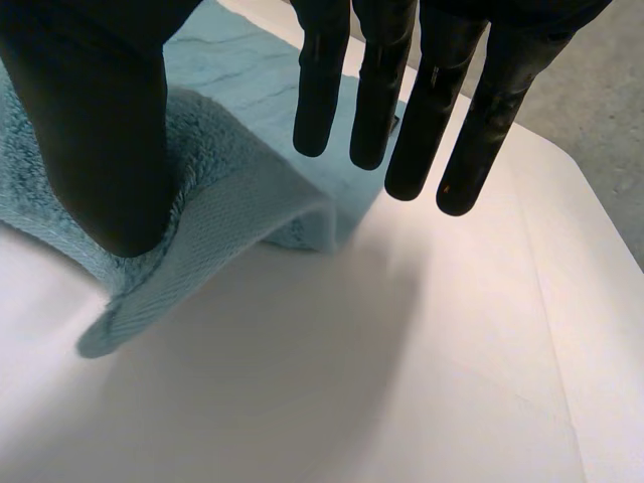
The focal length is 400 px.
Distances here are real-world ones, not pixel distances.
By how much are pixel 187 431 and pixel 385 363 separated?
7.6 centimetres

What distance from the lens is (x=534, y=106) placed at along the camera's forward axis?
1.917 ft

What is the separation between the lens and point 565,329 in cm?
22.4

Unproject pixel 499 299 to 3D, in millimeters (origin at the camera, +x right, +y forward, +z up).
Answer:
(100, 218, -34)

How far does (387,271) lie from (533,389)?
0.083 meters

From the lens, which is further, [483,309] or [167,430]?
[483,309]

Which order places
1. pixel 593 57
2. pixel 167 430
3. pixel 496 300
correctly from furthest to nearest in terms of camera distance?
pixel 593 57
pixel 496 300
pixel 167 430

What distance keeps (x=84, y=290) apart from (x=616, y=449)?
8.62 inches

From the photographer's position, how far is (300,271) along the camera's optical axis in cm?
17.1

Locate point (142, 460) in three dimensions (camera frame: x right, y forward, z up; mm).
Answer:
(-44, 99, -56)

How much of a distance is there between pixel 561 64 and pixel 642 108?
12.6 cm

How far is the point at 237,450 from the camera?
0.359 feet

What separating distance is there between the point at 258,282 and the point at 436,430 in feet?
0.275

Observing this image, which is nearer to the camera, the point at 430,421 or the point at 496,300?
the point at 430,421

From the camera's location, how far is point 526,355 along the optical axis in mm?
191

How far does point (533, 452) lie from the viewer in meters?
0.148

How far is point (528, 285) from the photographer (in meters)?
0.242

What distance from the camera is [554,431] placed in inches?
6.32

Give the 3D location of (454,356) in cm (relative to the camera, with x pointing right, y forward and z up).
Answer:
(5.9, 17.0, -5.1)

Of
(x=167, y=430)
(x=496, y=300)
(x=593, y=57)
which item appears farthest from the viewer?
(x=593, y=57)

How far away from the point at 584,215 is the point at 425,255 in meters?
0.272

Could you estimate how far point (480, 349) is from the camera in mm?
180
